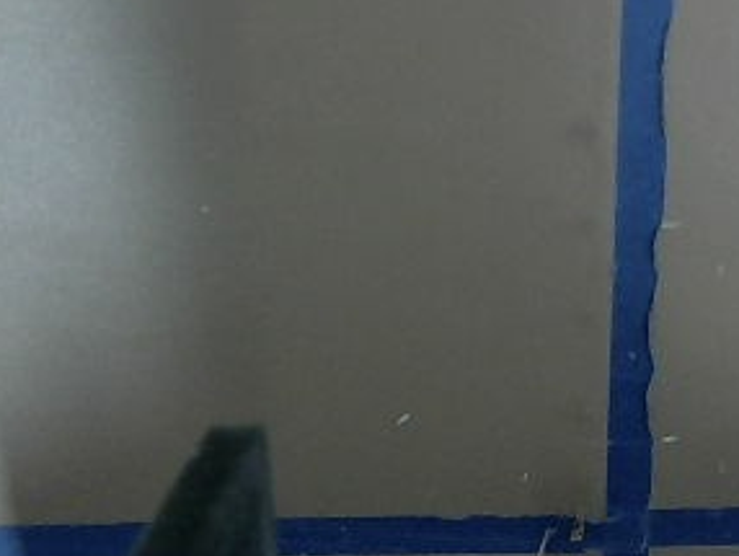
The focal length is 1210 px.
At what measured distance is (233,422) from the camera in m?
0.270

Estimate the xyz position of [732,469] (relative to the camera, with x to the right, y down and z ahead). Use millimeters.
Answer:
(80, 43, 265)

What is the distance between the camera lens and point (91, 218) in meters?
0.253

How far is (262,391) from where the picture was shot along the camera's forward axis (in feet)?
0.873

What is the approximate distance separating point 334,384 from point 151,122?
0.067m

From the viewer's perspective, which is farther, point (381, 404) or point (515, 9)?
point (381, 404)

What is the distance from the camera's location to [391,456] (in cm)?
27.0

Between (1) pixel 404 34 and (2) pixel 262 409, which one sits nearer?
(1) pixel 404 34

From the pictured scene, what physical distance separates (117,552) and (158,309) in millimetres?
60

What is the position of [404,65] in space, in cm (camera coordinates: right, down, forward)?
(0.7, -4.1, 23.4)

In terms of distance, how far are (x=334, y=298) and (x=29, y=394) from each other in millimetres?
68

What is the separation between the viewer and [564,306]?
252 millimetres

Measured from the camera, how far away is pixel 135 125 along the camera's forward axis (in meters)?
0.244

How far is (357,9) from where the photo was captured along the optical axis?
0.757 ft

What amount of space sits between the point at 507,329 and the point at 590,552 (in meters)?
0.059

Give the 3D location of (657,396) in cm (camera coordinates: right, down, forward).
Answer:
(6.2, 2.6, 25.9)

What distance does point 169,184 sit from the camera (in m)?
0.249

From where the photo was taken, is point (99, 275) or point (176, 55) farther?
point (99, 275)

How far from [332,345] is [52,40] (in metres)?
0.082

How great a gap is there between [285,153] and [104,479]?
8.5 cm

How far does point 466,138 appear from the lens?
239mm
